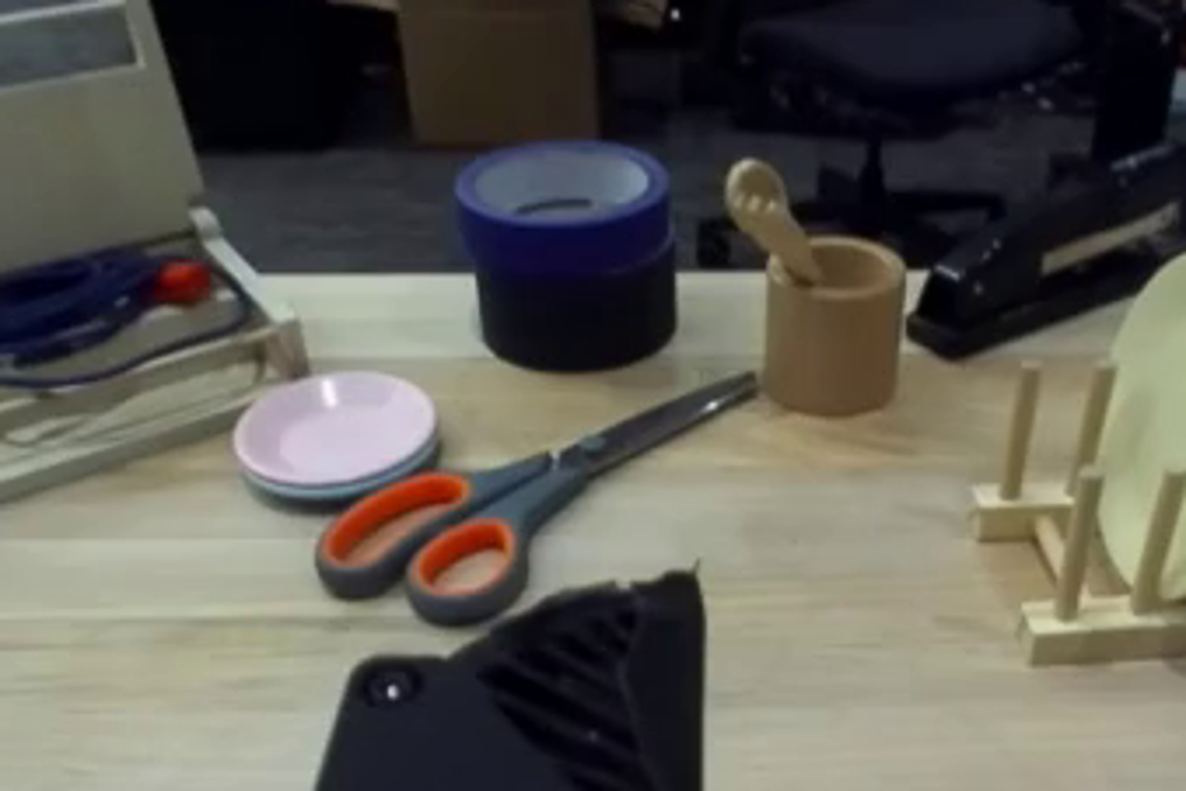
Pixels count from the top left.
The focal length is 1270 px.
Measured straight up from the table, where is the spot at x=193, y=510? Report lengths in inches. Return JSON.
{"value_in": 0.0}
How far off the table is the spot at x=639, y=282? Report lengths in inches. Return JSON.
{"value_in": 1.6}
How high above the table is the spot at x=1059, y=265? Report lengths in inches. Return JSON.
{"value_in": 1.0}
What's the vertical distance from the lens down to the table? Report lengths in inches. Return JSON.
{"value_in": 11.5}
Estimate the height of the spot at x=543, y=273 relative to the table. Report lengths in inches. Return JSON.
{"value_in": 1.9}
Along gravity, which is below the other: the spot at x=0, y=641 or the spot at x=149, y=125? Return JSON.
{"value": "spot at x=0, y=641"}
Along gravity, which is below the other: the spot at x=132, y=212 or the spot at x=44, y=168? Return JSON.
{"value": "spot at x=132, y=212"}
